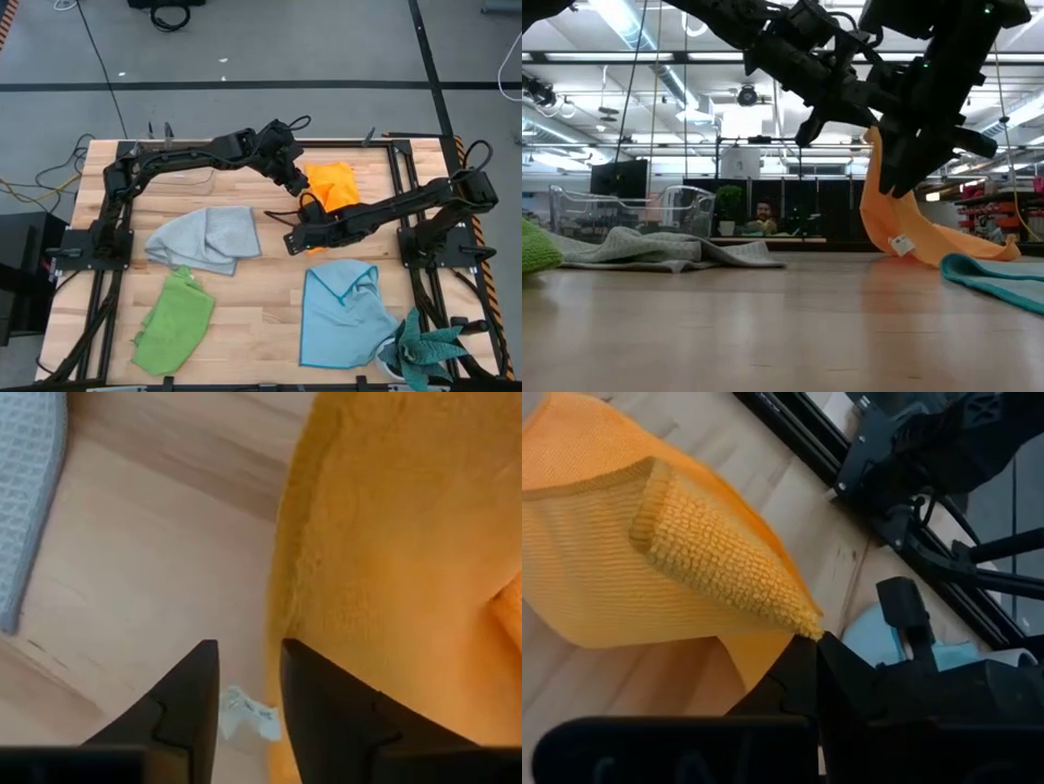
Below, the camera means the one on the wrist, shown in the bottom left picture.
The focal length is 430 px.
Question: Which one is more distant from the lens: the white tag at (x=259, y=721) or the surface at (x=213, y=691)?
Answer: the white tag at (x=259, y=721)

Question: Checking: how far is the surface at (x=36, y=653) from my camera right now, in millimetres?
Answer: roughly 193 millimetres

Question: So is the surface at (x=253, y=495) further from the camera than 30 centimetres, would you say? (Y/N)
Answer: N

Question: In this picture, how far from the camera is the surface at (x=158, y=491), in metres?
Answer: roughly 0.200 metres

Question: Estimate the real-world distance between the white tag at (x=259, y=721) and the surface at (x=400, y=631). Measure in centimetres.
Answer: roughly 6.9 centimetres

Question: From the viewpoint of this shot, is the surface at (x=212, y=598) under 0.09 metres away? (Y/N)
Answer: N

